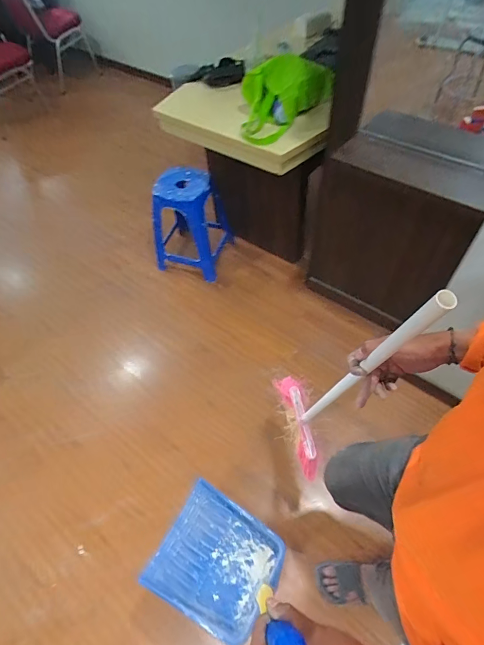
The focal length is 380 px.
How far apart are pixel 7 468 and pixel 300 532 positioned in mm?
1109

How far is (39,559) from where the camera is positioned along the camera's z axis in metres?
1.28

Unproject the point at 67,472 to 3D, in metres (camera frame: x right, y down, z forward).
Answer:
(-0.659, 0.569, 1.427)

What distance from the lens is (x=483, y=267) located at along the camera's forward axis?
1.00 m

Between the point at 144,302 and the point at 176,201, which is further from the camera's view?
the point at 144,302

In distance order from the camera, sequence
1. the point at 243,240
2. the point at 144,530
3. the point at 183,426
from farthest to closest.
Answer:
the point at 243,240, the point at 183,426, the point at 144,530

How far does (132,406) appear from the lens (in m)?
1.62

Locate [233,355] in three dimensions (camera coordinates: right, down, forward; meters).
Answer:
(-0.041, 0.153, 1.732)

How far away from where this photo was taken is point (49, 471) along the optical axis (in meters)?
1.43

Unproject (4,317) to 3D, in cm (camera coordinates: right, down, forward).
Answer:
(-118.6, -2.5, 188.0)

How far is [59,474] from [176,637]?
68.2cm

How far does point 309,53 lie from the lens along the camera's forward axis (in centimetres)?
163.0

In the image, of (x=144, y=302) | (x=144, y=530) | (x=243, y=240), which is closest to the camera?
(x=144, y=530)

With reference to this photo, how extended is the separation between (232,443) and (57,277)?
124.2cm

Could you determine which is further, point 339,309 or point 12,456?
point 339,309

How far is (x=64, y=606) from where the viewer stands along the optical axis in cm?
121.6

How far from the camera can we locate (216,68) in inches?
63.24

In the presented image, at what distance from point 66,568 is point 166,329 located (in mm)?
998

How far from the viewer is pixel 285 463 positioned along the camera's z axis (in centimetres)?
142.5

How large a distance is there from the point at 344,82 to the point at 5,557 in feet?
6.15

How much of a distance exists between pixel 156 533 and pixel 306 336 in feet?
3.29

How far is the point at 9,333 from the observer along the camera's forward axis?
178.6cm

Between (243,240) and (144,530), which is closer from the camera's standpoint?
(144,530)
